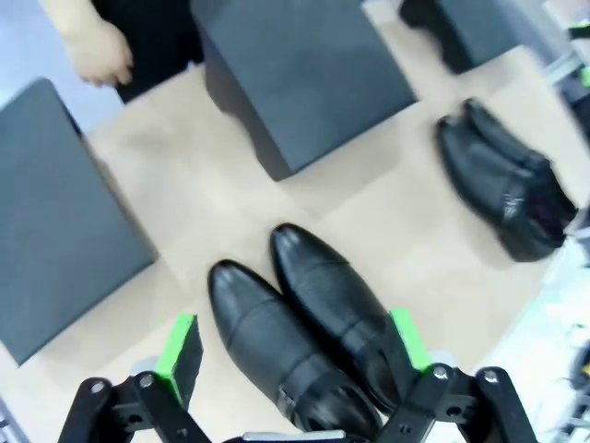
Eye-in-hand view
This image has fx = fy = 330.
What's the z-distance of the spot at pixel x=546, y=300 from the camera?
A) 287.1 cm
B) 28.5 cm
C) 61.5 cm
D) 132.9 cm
C
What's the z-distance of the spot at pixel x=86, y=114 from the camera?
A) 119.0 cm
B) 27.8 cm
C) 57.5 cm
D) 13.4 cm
A
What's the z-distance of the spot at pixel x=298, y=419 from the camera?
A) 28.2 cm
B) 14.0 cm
A
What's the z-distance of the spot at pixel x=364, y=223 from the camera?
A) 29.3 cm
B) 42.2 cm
B
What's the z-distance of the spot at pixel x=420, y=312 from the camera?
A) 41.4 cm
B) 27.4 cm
A
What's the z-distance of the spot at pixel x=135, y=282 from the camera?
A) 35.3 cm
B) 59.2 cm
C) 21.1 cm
A
